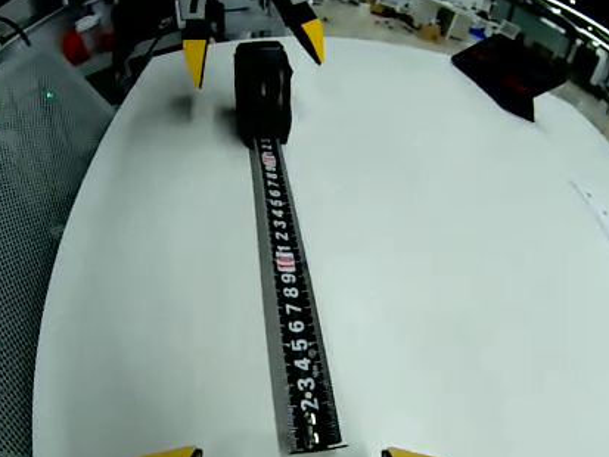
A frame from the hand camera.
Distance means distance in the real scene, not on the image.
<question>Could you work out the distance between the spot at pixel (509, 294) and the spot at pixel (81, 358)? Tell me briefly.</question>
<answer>The distance is about 0.272 metres.</answer>
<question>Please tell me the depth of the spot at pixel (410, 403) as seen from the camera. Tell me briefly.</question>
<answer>It's 0.132 metres away.</answer>
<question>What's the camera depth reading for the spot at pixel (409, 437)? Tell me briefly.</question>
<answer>The depth is 0.121 metres.</answer>
